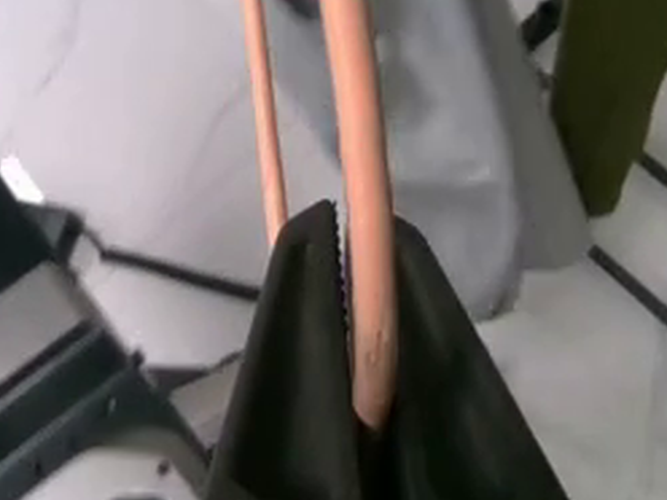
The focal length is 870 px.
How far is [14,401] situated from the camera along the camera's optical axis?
49.0 cm

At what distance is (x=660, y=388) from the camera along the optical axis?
43.45 inches

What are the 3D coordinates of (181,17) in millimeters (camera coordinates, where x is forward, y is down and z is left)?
(1419, -386, 252)

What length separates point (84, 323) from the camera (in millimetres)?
502

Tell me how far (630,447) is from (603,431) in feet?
0.118

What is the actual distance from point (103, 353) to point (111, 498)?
0.087m

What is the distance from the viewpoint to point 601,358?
44.42 inches

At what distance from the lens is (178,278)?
1244 millimetres

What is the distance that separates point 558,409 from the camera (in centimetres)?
111.3

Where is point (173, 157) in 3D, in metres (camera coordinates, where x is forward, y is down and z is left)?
(1.323, -0.144, 0.247)

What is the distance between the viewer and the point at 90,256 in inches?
50.02

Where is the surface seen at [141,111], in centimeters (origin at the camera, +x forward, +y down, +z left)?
(136.0, -22.1, 30.6)

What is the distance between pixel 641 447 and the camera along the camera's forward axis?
1.080m

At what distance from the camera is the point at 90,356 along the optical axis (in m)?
0.503
